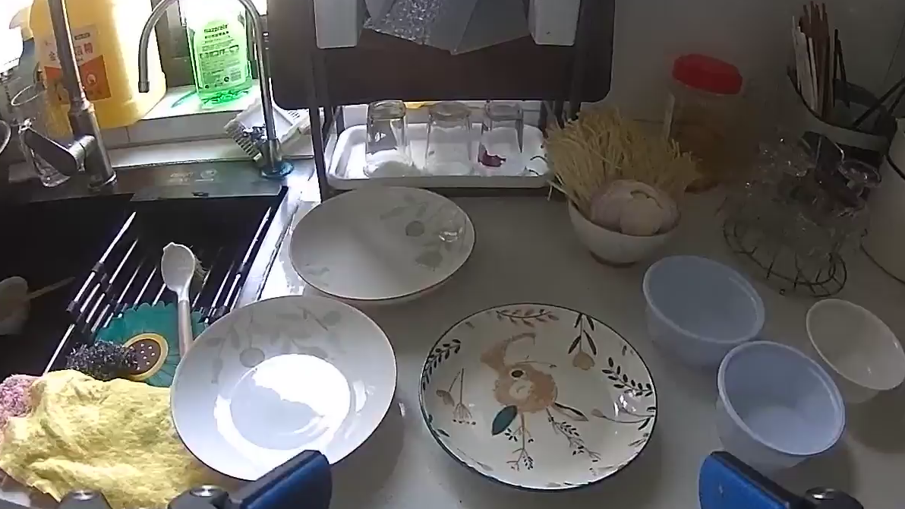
Is the leaf-patterned plate at 532,393 less wide than 7cm?
=> No.
Compared with the white bowl at 608,246, is the yellow cloth at 110,438 closer to the camera or farther from it?
=> Closer.
To get the yellow cloth at 110,438 onto the white bowl at 608,246, is the required image direction down or up?
=> Up.
For the yellow cloth at 110,438 to end up at the leaf-patterned plate at 532,393, does it shift right or left?
=> Right.
vertically in the picture, does the white bowl at 608,246 go down or up to reach the leaf-patterned plate at 532,393?
=> Down.
Which way across the photo must the yellow cloth at 110,438 be dragged so that it reaches the white bowl at 608,246? Answer right or left.
=> Right.
